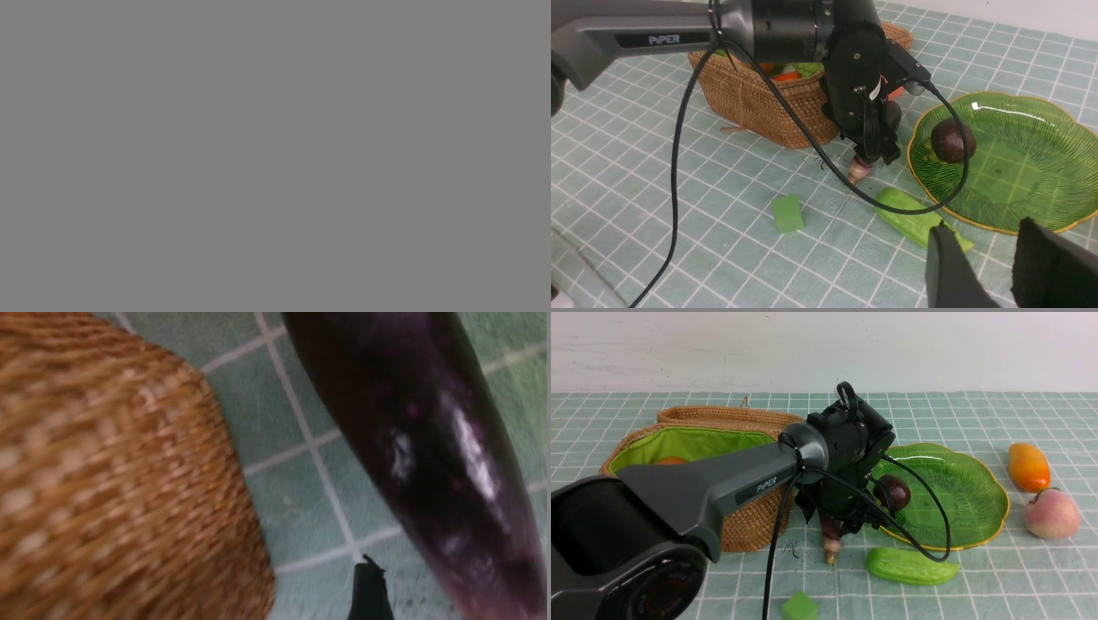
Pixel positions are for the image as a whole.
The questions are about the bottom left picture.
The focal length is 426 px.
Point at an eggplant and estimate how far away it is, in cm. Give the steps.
Pixel: (426, 454)
Opposite edges: (384, 499), (509, 441)
Apparent size = sqrt((509 - 384)^2 + (499 - 441)^2) = 138 px
True size ≈ 3.6 cm
Depth = focal length * true size / apparent size = 426 * 3.6 / 138 = 11.1 cm
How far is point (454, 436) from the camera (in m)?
0.11
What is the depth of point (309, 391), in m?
0.15
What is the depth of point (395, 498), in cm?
11.8
